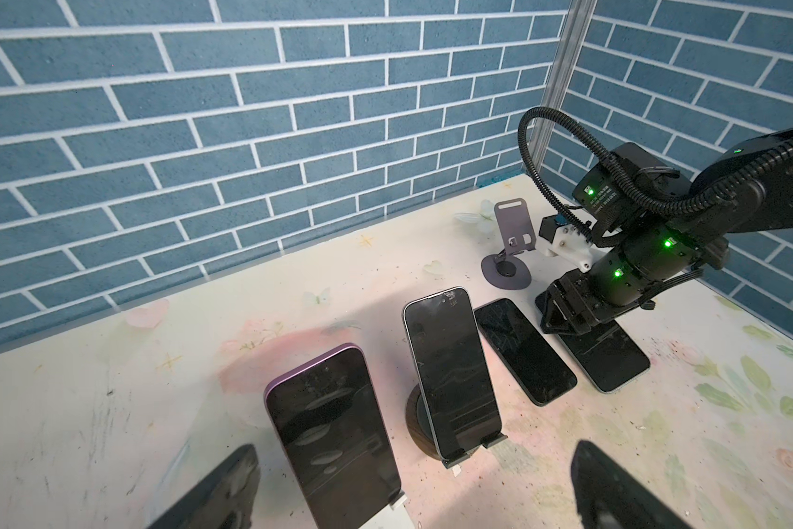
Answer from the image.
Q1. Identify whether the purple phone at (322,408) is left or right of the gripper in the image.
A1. left

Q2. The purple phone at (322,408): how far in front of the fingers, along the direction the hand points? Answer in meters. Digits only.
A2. 0.095

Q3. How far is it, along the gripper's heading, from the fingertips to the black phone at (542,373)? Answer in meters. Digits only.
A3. 0.242

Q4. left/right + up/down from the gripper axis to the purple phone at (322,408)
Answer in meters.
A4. left: 0.064, down: 0.095

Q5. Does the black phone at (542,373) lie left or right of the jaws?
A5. right

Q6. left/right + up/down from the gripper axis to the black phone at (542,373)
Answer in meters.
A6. right: 0.164, down: 0.209

